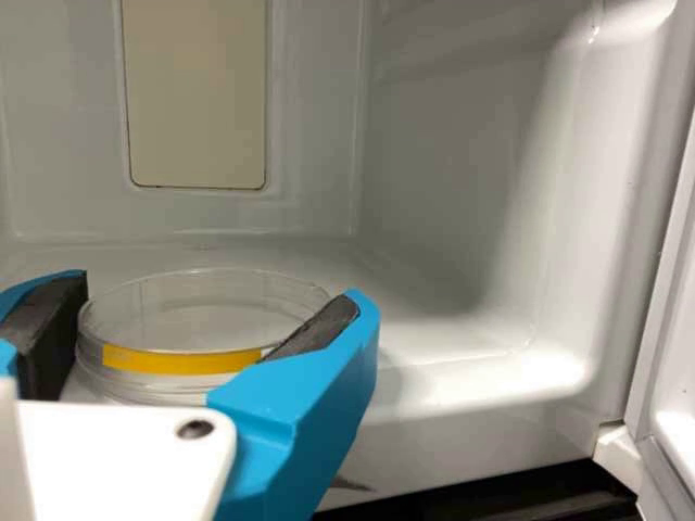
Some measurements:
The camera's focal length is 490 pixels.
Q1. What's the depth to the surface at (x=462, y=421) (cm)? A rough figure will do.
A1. 13

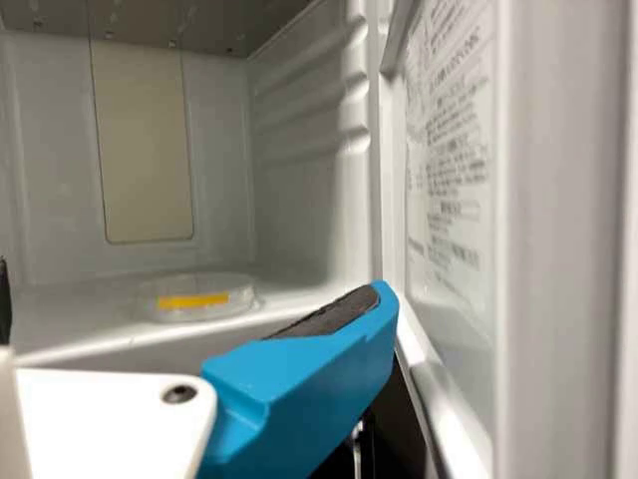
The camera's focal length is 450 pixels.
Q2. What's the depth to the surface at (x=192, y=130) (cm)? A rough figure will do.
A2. 51

